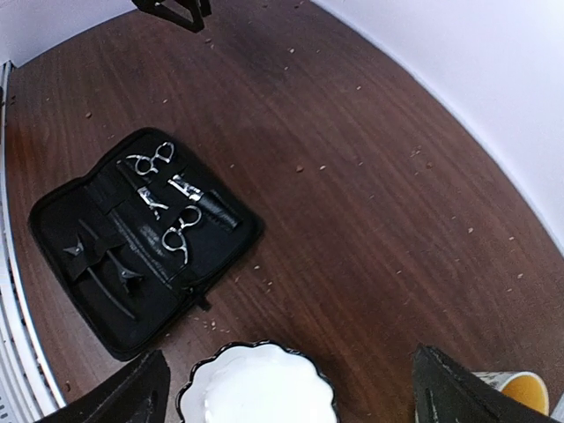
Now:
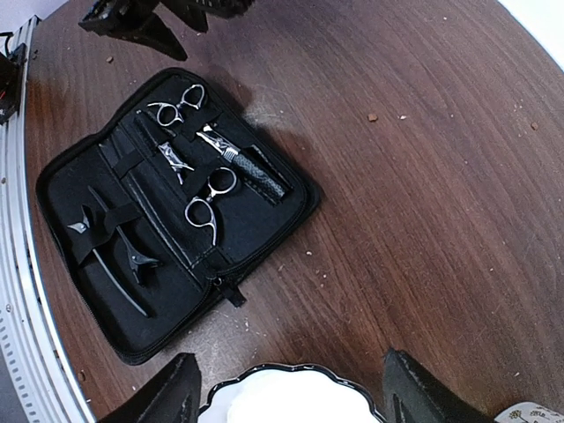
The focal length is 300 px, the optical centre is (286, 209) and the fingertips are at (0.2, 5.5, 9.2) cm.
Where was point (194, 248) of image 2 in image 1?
[170, 266]
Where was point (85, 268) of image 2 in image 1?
[78, 284]
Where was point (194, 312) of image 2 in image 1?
[172, 315]
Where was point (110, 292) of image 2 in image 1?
[102, 302]
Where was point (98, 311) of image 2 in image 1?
[92, 318]
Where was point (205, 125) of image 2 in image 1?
[175, 175]
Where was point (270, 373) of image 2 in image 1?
[237, 349]
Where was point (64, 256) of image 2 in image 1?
[61, 274]
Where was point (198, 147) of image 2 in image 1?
[170, 191]
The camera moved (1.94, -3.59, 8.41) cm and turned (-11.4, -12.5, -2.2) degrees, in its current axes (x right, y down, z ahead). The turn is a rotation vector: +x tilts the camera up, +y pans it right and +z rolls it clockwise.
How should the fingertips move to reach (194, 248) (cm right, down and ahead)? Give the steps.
Match in image 1: (170, 266)
Lens distortion: too large to triangulate
Depth by eye ≈ 23.3 cm
Right of the camera ≈ -7.4 cm
Down from the camera ≈ 3.1 cm
From the fingertips = (right, down, depth) - fingertips = (-7.4, 3.1, 23.3) - (0.2, 5.5, 9.2) = (-7.6, -2.4, 14.1) cm
Between the fingers? no
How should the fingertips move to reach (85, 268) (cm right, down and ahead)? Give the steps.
Match in image 1: (78, 284)
Lens distortion: too large to triangulate
Depth by eye ≈ 21.6 cm
Right of the camera ≈ -17.5 cm
Down from the camera ≈ 5.1 cm
From the fingertips = (right, down, depth) - fingertips = (-17.5, 5.1, 21.6) - (0.2, 5.5, 9.2) = (-17.7, -0.4, 12.4) cm
Between the fingers? no
